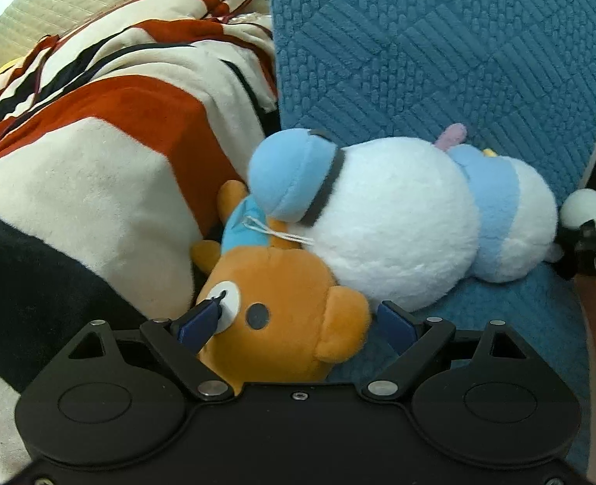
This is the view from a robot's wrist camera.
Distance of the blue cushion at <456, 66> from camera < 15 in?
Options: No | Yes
Yes
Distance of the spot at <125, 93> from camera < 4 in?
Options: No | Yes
No
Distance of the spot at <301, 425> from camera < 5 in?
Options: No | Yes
Yes
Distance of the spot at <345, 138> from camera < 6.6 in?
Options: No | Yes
No
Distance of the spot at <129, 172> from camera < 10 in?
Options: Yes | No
Yes
